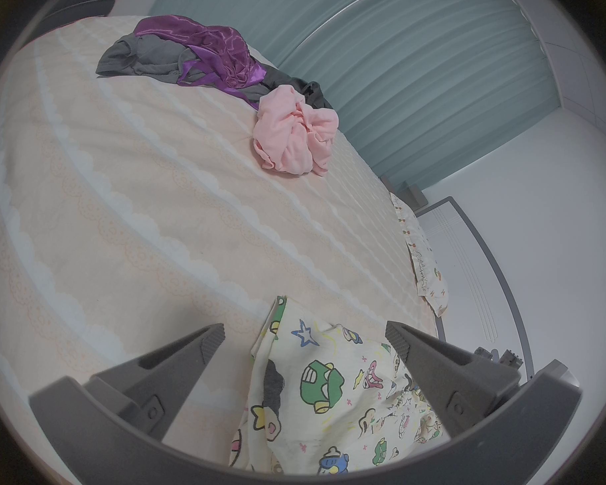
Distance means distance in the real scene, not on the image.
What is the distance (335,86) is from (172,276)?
4.982 ft

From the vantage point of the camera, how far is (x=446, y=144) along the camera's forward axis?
108.5 centimetres

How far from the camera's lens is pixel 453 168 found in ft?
3.968

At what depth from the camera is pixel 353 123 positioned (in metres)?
1.182

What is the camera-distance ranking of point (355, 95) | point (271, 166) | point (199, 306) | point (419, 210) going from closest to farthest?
1. point (199, 306)
2. point (271, 166)
3. point (355, 95)
4. point (419, 210)

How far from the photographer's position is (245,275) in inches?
5.81

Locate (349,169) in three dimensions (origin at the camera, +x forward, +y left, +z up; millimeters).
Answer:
(625, -182, 285)

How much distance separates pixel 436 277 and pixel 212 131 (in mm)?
895

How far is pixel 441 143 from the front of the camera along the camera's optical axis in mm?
1102

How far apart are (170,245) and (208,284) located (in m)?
0.042

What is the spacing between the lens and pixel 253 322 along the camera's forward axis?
13.3 cm

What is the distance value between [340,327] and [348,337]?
2.0 centimetres

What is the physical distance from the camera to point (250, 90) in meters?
0.281

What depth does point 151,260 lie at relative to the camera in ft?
0.314

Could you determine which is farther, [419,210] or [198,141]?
[419,210]

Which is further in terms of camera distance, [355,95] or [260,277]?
[355,95]

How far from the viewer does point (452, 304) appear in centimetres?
75.5

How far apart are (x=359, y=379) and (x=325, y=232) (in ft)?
0.685

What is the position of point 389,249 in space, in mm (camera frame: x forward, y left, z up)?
(524, -282, -24)

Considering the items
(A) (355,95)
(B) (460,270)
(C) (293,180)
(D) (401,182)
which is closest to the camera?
(C) (293,180)

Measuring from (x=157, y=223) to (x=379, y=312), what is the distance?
352 millimetres

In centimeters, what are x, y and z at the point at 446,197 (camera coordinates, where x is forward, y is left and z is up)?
(116.8, -122.1, 37.9)
